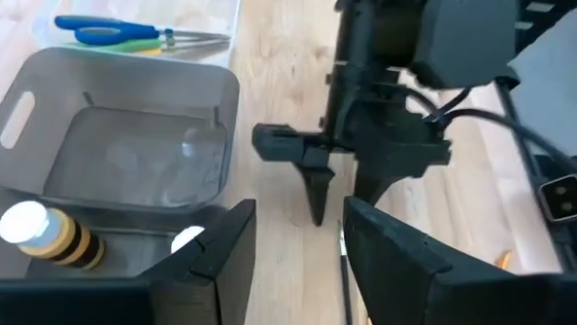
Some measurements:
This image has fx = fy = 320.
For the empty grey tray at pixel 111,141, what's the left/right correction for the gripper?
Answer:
It's 182 millimeters to the left.
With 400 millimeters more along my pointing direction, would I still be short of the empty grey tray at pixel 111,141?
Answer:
No
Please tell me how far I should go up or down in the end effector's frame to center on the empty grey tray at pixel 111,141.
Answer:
The gripper should go 49 millimeters down.
